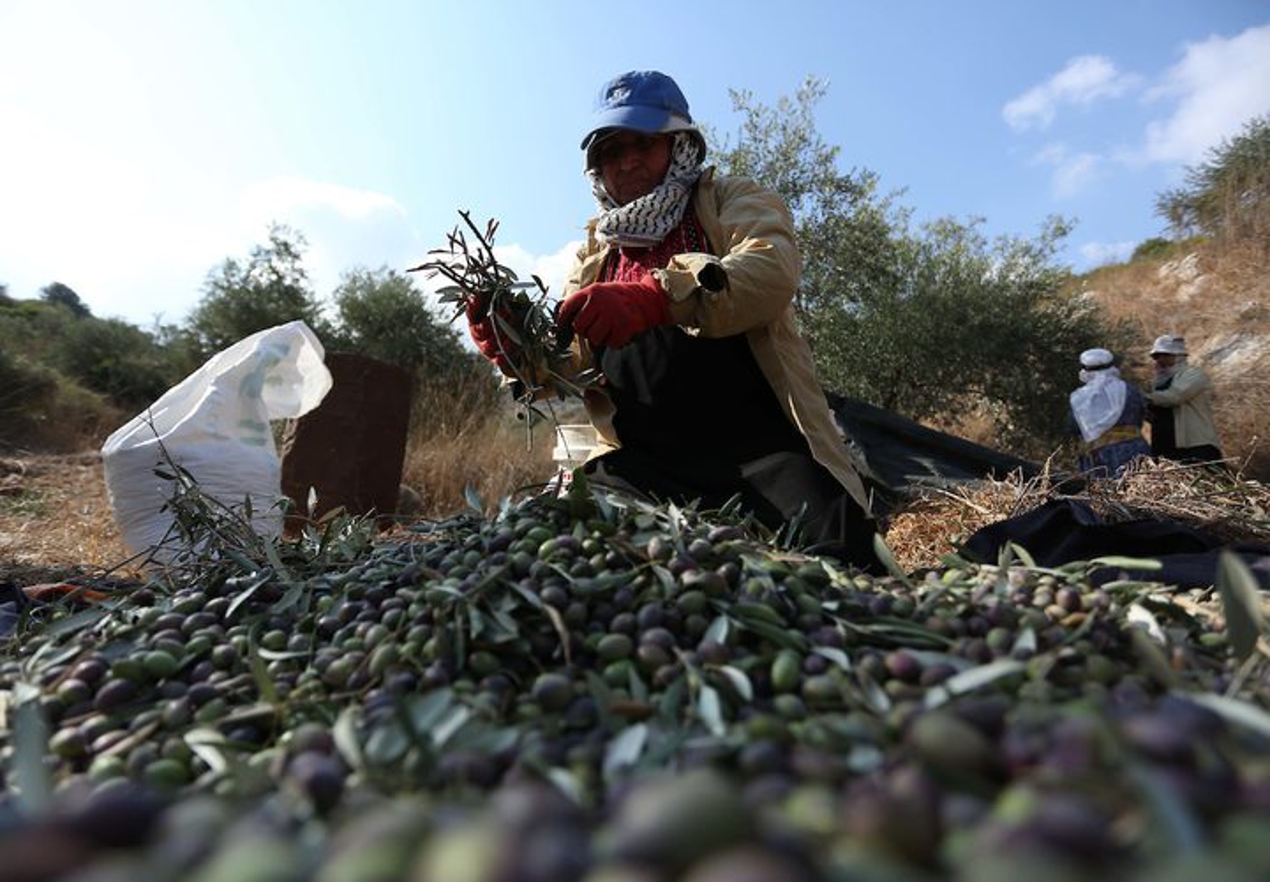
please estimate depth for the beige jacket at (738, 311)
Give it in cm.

About 173.4cm

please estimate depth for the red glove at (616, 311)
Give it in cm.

About 162.9cm

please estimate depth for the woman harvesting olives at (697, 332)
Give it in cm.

About 180.5cm

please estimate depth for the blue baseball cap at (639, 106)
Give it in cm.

About 190.4cm

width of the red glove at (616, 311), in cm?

About 10.4cm

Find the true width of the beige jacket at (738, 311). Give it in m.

About 0.487m

